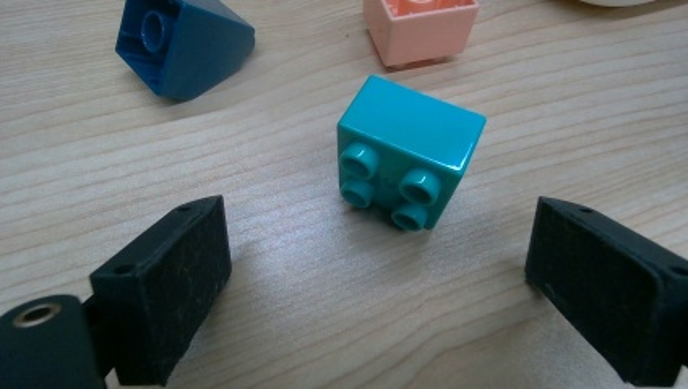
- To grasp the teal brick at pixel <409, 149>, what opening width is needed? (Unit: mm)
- about 31mm
